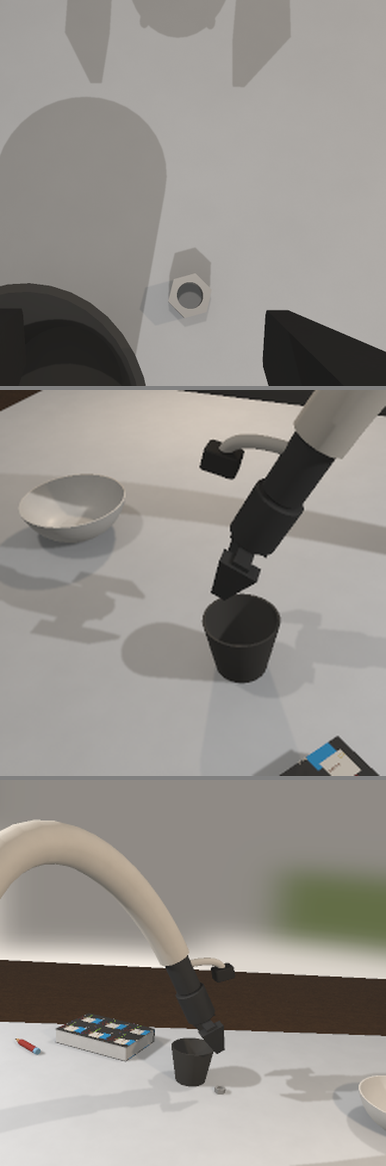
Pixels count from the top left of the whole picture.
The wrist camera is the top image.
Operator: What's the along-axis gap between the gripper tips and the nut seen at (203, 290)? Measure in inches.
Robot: 3.4
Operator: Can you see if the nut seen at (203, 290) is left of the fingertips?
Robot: No.
